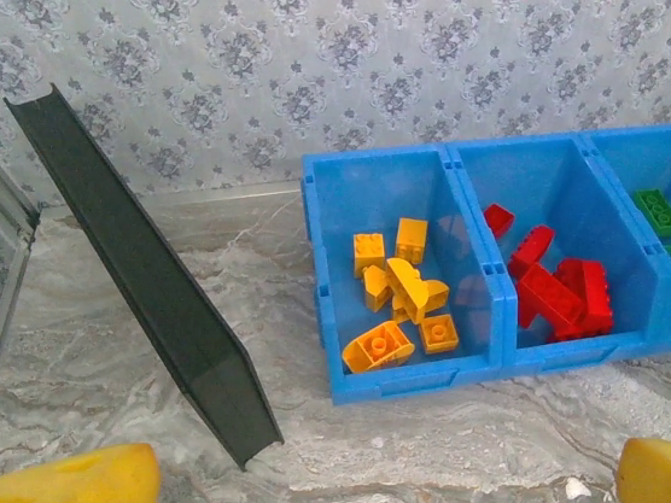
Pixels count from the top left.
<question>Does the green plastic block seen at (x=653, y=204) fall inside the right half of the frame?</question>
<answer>yes</answer>
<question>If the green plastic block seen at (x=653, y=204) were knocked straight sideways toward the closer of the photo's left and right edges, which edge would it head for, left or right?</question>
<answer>right</answer>
